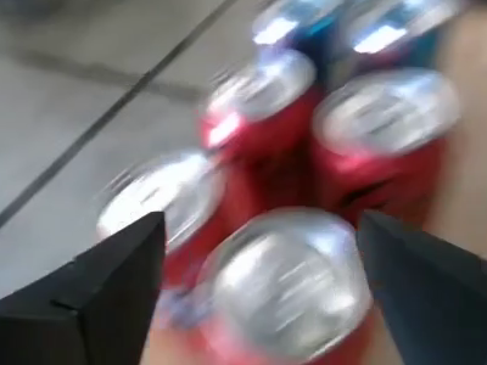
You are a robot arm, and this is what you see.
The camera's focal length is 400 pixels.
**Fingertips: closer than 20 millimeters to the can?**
No

